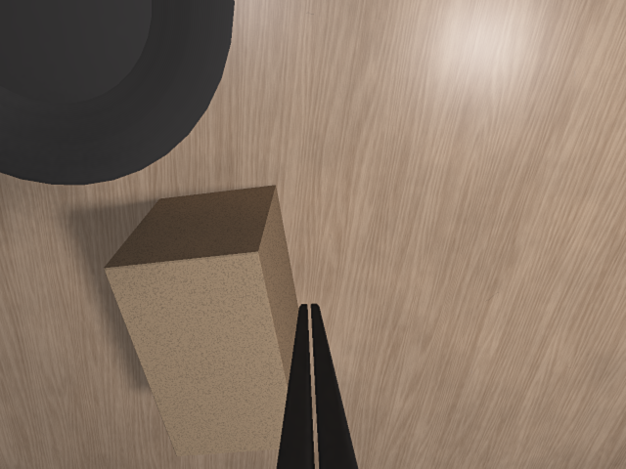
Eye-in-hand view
1. How far off is point (x=611, y=415) from whoever took this picture in centimetres? Tell me briefly.
Roughly 43.6 centimetres.
2. Of the box located at (x=211, y=317) and point (x=7, y=344), which has the smaller depth? Tell me briefly.
The nearer one is the box located at (x=211, y=317).
3. Compare the depth of point (x=316, y=241) and point (x=210, y=335). Which is farther? Tell me briefly.
point (x=316, y=241)
4. From the viewpoint of this shot, is point (x=197, y=430) under 56 centimetres away?
yes
